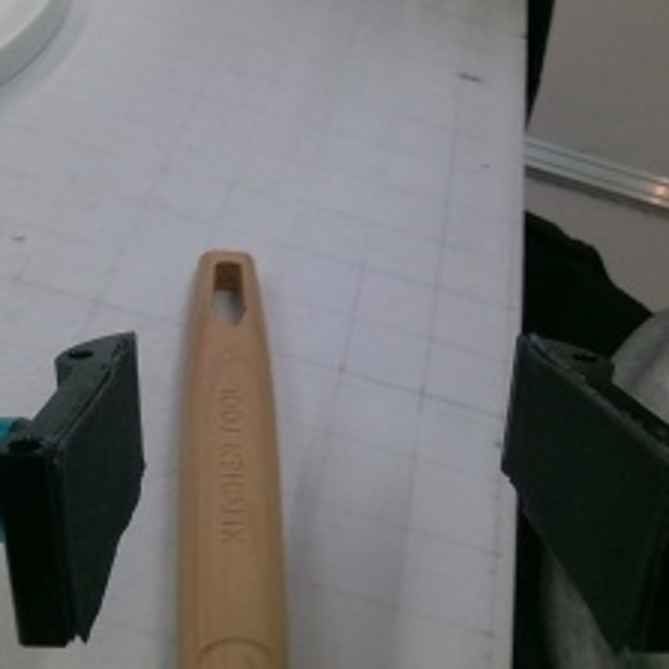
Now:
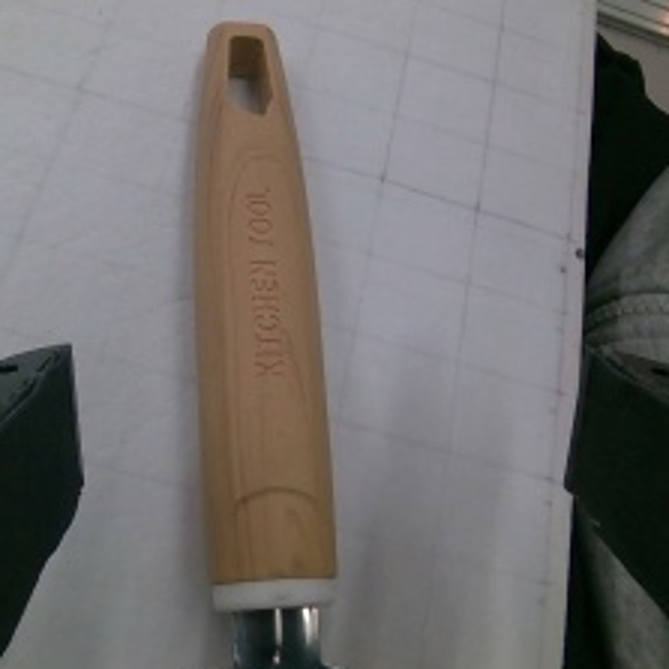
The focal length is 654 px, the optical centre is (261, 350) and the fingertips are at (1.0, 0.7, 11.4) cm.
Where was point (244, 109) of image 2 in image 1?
[224, 319]
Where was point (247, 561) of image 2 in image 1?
out of view
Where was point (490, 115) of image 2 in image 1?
[434, 314]
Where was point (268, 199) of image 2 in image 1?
[239, 394]
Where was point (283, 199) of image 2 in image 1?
[251, 394]
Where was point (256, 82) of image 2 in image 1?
[236, 295]
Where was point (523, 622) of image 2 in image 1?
out of view
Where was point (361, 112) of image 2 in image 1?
[324, 315]
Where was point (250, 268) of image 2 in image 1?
[221, 451]
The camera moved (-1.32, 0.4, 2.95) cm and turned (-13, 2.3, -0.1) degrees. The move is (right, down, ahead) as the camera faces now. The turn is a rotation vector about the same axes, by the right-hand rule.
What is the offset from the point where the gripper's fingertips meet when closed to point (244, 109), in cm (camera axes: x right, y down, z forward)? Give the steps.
In image 1: (224, 319)
Lens distortion: small
Corrected for the turn = (224, 319) rotated by (13, -2.3, 0.1) degrees = (196, 166)
Disparity in y = 166 − 109 = 57 px
Pixels from centre = 166 − 350 = -184 px
Depth = (focal length × move down − pixels from centre × move ahead) / disparity = (654 × 0.4 − (-184) × 2.95) / 57 = (261.6 − (-542.8)) / 57 = 804.4 / 57 = 14.1 cm
Right of the camera = (x − centre x) × depth / focal length = (244 − 261) × 14.1 / 654 = -0.4 cm
Down from the camera = (y − centre y) × depth / focal length = (109 − 350) × 14.1 / 654 = -5.2 cm
From the fingertips = (right, down, depth) − fingertips = (-0.4, -5.2, 14.1) − (1.0, 0.7, 11.4) = (-1.4, -5.9, 2.7) cm
Is that point where the fingertips would close? no
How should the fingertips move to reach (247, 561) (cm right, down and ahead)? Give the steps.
In image 1: out of view, so can't triangulate
Depth by eye ≈ 10.3 cm
Right of the camera = (x − centre x) × depth / focal length = (247 − 261) × 10.3 / 654 = -0.2 cm
Down from the camera = (y − centre y) × depth / focal length = (561 − 350) × 10.3 / 654 = 3.3 cm
From the fingertips = (right, down, depth) − fingertips = (-0.2, 3.3, 10.3) − (1.0, 0.7, 11.4) = (-1.2, 2.6, -1.1) cm
Is that point where the fingertips would close? no
